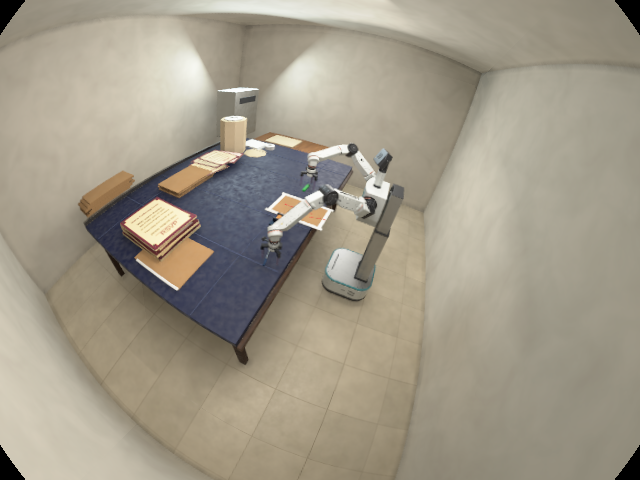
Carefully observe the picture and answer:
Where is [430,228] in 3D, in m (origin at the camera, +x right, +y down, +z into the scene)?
(1.739, -0.181, 3.315)

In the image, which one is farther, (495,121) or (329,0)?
(495,121)

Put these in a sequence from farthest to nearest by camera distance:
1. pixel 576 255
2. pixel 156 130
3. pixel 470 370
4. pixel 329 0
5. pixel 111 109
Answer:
pixel 156 130
pixel 111 109
pixel 329 0
pixel 470 370
pixel 576 255

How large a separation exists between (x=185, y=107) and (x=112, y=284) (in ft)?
9.192

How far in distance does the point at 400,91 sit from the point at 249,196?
2.867 meters

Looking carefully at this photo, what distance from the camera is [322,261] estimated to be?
268.5 centimetres

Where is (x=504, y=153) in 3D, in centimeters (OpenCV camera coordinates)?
(170.3, -79.8, 152.3)

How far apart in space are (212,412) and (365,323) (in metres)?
1.633

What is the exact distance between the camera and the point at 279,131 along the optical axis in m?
4.065

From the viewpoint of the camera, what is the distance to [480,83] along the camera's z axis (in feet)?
7.421

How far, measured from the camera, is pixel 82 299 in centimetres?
150.2

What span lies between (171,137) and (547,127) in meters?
4.459

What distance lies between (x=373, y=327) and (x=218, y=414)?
1.636 m

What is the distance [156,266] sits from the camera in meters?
1.300

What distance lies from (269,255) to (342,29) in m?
3.668

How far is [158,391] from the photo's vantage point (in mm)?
1242

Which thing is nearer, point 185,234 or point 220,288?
point 220,288

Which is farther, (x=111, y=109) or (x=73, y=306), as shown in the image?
(x=111, y=109)

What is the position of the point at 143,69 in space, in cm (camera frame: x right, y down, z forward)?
(-227.4, -219.7, 172.3)

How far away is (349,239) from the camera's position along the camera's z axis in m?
3.071

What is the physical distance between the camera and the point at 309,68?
10.304 ft

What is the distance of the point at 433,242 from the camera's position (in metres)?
2.963

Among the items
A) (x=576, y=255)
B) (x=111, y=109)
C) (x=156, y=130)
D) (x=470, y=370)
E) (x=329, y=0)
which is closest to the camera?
(x=576, y=255)
